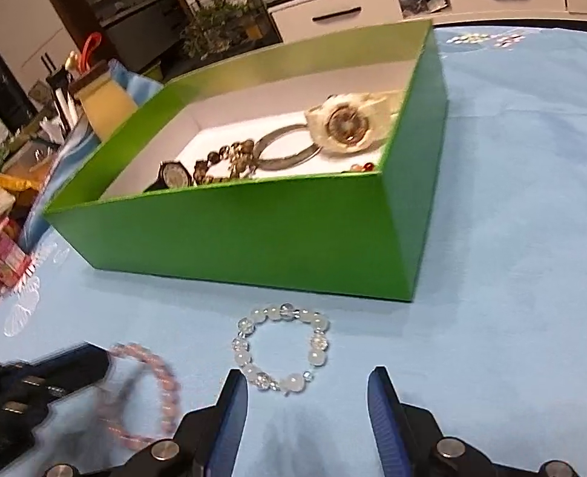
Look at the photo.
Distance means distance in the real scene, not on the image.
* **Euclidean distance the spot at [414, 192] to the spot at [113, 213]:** 6.5 inches
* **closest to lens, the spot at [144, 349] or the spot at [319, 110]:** The spot at [144, 349]
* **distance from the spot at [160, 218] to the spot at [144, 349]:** 3.3 inches
